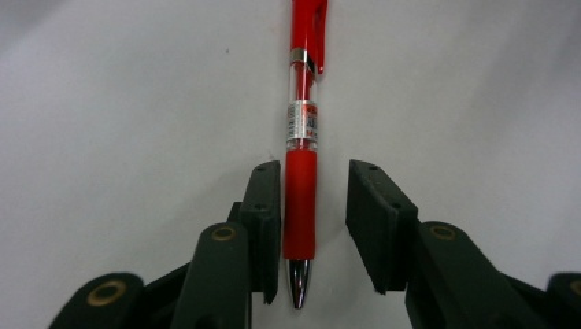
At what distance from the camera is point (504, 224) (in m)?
0.121

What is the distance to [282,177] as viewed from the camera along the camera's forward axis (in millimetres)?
118

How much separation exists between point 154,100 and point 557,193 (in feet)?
0.571

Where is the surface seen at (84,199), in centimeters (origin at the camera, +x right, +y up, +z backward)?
(-7.6, -1.3, -10.9)

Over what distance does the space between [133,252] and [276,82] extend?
86mm

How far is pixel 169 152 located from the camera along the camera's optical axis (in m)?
0.116

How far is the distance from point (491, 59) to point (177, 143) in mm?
148

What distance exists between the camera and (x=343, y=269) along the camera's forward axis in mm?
111

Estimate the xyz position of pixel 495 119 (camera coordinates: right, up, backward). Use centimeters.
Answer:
(9.2, 2.0, -13.3)

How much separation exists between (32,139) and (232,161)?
77 millimetres

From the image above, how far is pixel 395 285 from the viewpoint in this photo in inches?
2.88

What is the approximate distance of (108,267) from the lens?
10.4 centimetres

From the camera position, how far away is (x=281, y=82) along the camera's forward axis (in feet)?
0.421

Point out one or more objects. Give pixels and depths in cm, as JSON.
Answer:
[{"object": "red pen", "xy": [302, 199], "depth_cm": 10.6}]

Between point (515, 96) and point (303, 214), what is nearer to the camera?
point (303, 214)

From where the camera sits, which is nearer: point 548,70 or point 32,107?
point 32,107

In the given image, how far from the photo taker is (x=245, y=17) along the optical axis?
0.443 feet

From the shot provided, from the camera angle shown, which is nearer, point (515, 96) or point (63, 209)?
point (63, 209)
